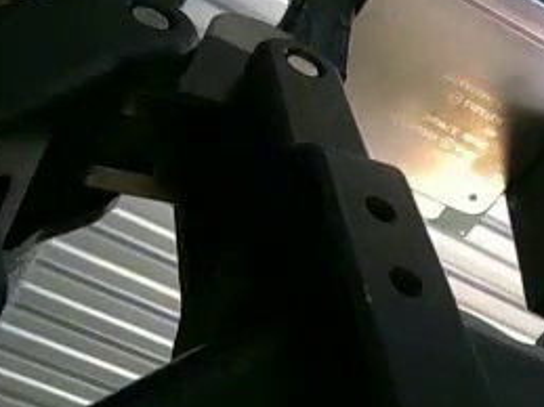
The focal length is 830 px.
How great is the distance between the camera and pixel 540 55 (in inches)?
5.20

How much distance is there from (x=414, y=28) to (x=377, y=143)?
24mm

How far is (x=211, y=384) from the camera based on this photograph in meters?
0.07

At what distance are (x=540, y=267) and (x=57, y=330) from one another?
440mm

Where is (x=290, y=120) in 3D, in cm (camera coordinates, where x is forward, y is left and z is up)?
(9.6, -0.2, 1.0)

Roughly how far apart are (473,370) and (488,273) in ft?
1.35

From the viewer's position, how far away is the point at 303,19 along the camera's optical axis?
12.9 centimetres

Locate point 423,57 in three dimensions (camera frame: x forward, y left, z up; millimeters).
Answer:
(135, -25, 24)

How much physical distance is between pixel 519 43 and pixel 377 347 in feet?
0.26

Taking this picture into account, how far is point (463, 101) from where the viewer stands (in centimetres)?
14.0

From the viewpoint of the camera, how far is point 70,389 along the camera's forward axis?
56.7cm

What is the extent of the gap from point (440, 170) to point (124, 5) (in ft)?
0.22

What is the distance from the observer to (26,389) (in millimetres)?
571

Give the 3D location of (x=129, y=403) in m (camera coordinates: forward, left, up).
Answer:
(0.070, 0.011, -0.015)

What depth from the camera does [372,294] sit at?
0.07m

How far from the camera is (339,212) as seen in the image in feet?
0.27

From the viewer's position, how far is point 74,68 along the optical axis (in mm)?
94
